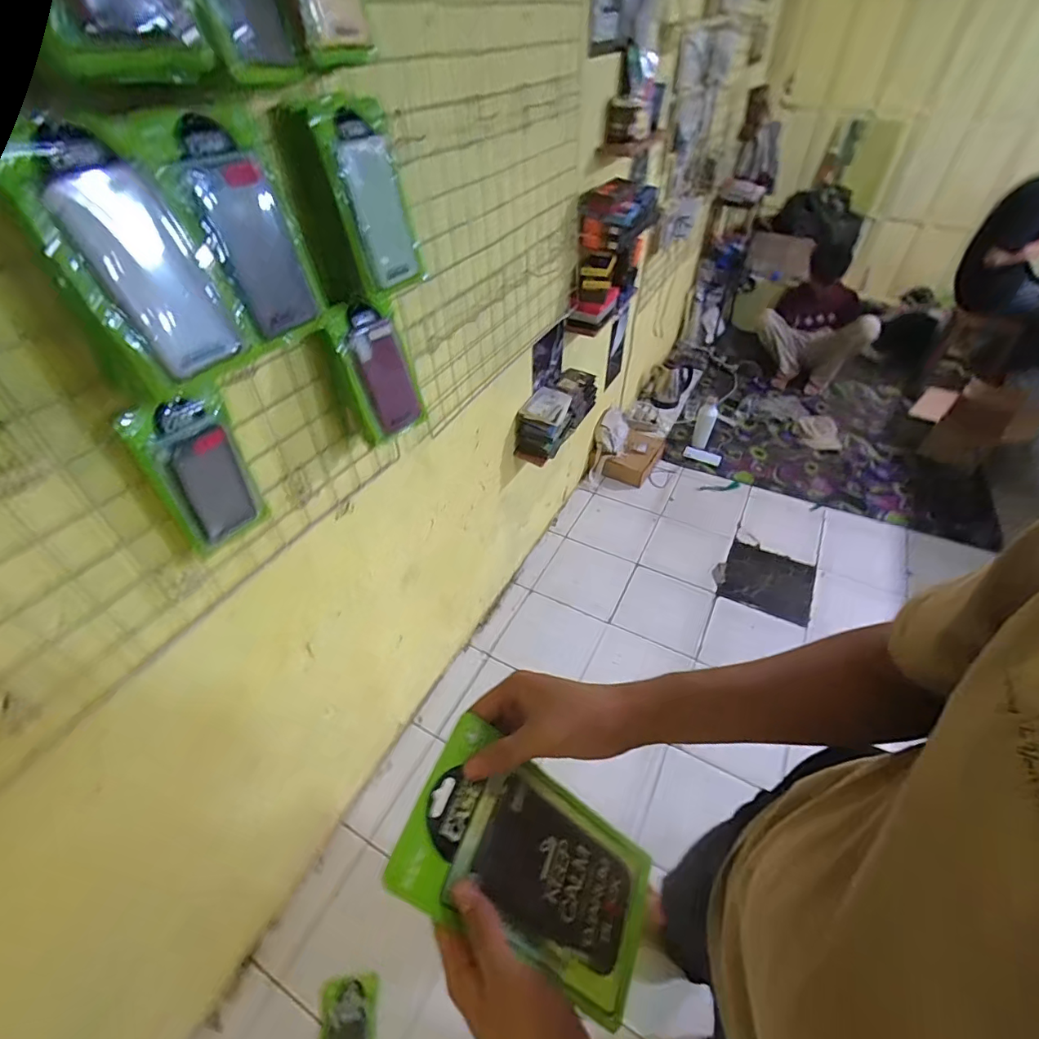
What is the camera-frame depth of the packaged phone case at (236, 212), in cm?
51.7
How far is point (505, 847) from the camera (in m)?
0.338
